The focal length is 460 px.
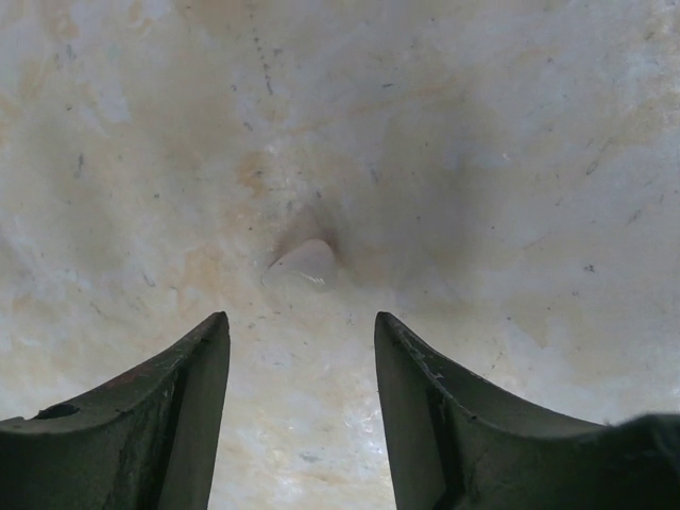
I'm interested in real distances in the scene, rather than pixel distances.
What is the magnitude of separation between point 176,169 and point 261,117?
0.128ft

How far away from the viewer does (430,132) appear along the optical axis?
0.13m

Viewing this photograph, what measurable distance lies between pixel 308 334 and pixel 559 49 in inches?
4.69

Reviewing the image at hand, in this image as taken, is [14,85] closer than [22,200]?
Yes

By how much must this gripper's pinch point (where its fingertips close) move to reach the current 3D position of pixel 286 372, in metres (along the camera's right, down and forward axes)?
(-0.010, 0.027, 0.039)

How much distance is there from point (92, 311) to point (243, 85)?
5.27 inches

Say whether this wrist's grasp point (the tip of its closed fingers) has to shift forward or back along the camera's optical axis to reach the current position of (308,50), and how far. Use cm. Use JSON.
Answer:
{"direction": "back", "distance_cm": 2.1}

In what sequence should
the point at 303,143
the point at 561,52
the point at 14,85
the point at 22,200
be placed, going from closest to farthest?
the point at 561,52, the point at 303,143, the point at 14,85, the point at 22,200

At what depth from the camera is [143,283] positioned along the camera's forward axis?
7.37 inches

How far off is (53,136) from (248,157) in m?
0.08

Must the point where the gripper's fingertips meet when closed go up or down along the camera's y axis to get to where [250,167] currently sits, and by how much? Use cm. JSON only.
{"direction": "up", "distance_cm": 5.0}

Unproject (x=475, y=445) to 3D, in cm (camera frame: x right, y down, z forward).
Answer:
(1.8, 2.5, 6.1)

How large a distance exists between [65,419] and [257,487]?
0.19m

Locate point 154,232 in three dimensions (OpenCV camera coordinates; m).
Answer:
(-0.071, -0.009, 0.173)

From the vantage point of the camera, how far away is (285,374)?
0.19 metres

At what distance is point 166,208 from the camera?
0.545 feet

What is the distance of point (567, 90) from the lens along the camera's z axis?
0.378 feet

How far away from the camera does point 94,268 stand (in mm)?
192

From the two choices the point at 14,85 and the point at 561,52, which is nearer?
the point at 561,52

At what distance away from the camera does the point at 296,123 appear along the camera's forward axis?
0.452ft

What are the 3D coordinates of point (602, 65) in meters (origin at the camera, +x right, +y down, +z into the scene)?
(0.062, -0.045, 0.111)

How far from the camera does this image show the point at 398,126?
0.13 m

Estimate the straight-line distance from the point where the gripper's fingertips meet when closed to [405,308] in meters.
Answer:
0.04

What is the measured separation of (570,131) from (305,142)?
0.07 meters

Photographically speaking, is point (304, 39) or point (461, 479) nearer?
point (461, 479)

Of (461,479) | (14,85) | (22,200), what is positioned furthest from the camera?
(22,200)

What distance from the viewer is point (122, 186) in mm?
167
